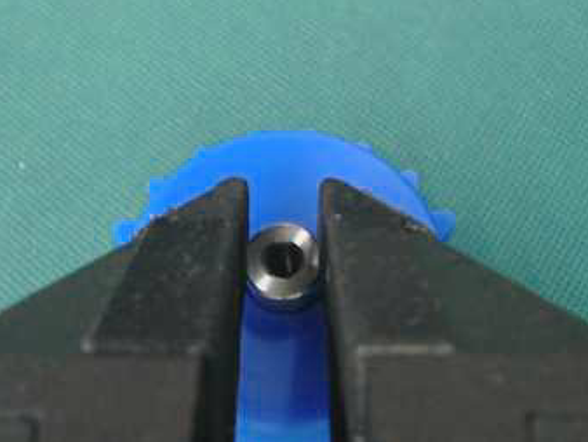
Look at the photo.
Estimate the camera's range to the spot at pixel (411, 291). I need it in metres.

0.111 m

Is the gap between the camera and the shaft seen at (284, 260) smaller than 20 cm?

Yes

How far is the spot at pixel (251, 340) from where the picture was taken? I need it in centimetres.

16.6 cm

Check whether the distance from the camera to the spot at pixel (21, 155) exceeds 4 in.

Yes

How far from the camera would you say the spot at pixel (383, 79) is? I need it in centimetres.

23.6 cm

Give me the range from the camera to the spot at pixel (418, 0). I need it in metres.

0.244 m

